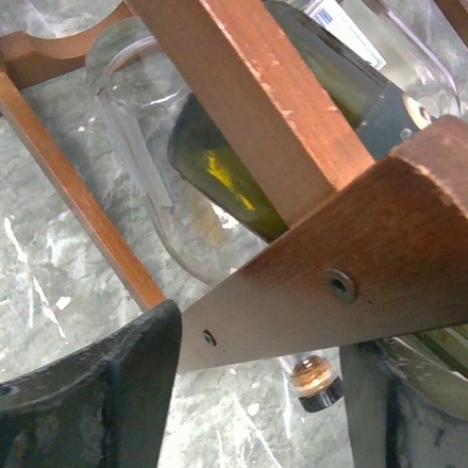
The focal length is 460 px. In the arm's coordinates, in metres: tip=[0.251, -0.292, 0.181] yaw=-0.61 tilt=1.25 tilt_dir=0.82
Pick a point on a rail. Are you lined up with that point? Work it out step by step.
Rail: at (423, 234)
Where the gripper would land if lowered straight down: (258, 312)
Gap right in the picture ≈ -0.006 m (as if seen from straight overhead; perspective puts the point's pixel right of the landing spot)
Gap up in the picture ≈ -0.005 m (as if seen from straight overhead; perspective puts the point's pixel above the landing spot)
Picture right, in the arm's axes = (cos(yaw), sin(yaw)) = (cos(-0.61), sin(-0.61)) = (0.820, -0.573)
Picture up, in the arm's axes = (-sin(yaw), cos(yaw)) = (0.573, 0.820)
Move = gap right * picture right + gap up * picture up = -0.006 * (0.820, -0.573) + (-0.005) * (0.573, 0.820) = (-0.008, -0.001) m
New position = tip + move = (0.251, -0.292) + (-0.008, -0.001) = (0.243, -0.293) m
Length of the move = sqrt((-0.008)^2 + (-0.001)^2) = 0.008 m
Lined up (within 0.02 m)? 0.008 < 0.02, so yes
